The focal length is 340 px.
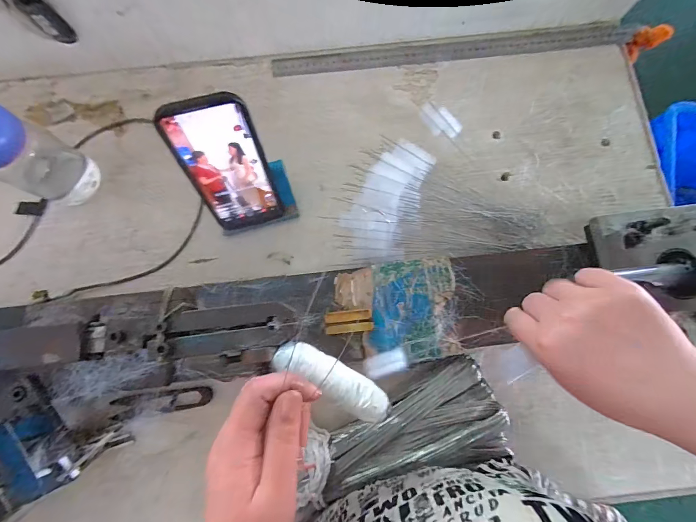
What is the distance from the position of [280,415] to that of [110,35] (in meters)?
0.504

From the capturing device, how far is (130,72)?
471 mm

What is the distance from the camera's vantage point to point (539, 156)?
1.499 ft

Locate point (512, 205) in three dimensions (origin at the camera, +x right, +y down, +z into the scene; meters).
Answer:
(0.211, -0.071, 0.434)

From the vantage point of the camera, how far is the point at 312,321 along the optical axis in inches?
14.52

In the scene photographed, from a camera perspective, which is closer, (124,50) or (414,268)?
(414,268)

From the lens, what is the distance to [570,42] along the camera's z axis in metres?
0.490

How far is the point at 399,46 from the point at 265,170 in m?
0.293

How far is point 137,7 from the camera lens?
0.405 metres

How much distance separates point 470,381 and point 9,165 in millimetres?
532

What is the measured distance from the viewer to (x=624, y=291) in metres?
0.218

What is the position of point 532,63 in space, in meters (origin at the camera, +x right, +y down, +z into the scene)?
(0.263, -0.281, 0.482)

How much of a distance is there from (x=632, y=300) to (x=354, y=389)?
19.5 centimetres

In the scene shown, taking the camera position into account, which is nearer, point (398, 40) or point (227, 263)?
point (227, 263)

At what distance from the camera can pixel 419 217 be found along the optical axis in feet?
1.377

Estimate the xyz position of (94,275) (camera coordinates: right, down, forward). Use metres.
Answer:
(-0.313, 0.018, 0.419)

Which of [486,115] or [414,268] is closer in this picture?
[414,268]

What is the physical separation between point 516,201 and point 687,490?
0.362m

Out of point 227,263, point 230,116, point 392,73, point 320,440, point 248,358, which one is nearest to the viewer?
point 248,358

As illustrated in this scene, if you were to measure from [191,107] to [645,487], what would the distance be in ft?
2.006

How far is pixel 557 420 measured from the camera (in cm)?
39.9

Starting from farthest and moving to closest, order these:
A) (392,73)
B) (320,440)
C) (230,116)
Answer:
(392,73) → (320,440) → (230,116)

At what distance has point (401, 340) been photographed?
363mm
